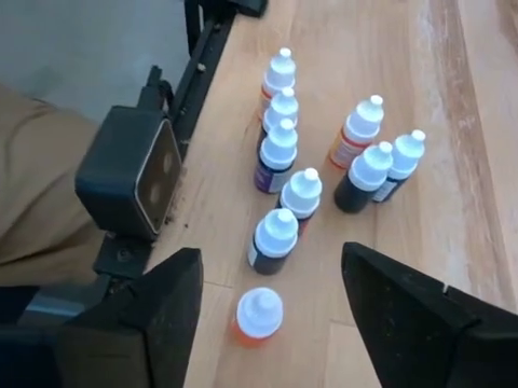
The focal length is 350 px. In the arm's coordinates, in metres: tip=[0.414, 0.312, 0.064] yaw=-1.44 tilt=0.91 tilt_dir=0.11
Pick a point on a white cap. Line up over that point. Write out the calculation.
White cap: at (261, 306)
Where the gripper would land: (267, 277)
Error right in the picture ≈ -0.003 m
Error up in the picture ≈ -0.010 m
Picture right, in the arm's axes = (cos(yaw), sin(yaw)) = (cos(-1.44), sin(-1.44)) = (0.130, -0.991)
Picture up, in the arm's axes = (-sin(yaw), cos(yaw)) = (0.991, 0.130)
Move = error right × picture right + error up × picture up = -0.003 × (0.130, -0.991) + (-0.010) × (0.991, 0.130) = (-0.010, 0.002) m
Target = tip + move = (0.414, 0.312) + (-0.010, 0.002) = (0.404, 0.314) m
Length of the move = √((-0.010)² + 0.002²) = 0.010 m
Lined up to begin with (within 0.02 m)? 0.010 < 0.02, so yes
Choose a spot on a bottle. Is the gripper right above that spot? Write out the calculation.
Bottle: at (409, 149)
Where the gripper would land: (267, 277)
Error right in the picture ≈ 0.071 m
Error up in the picture ≈ 0.065 m
Picture right, in the arm's axes = (cos(yaw), sin(yaw)) = (cos(-1.44), sin(-1.44)) = (0.130, -0.991)
Picture up, in the arm's axes = (-sin(yaw), cos(yaw)) = (0.991, 0.130)
Move = error right × picture right + error up × picture up = 0.071 × (0.130, -0.991) + 0.065 × (0.991, 0.130) = (0.074, -0.062) m
Target = tip + move = (0.414, 0.312) + (0.074, -0.062) = (0.488, 0.250) m
Length of the move = √(0.074² + (-0.062)²) = 0.097 m
Lined up (within 0.02 m)? 0.097 ≥ 0.02, so no
